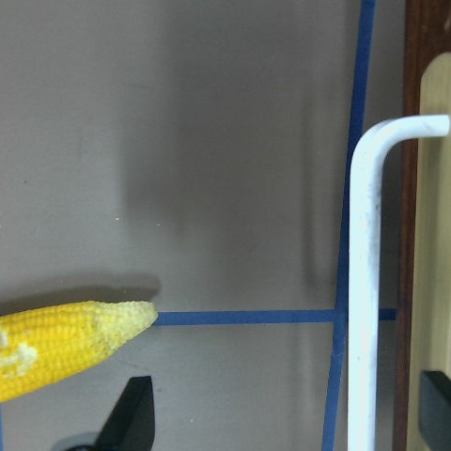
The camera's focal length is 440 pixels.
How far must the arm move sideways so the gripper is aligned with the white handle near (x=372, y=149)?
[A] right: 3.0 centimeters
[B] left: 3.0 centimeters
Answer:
A
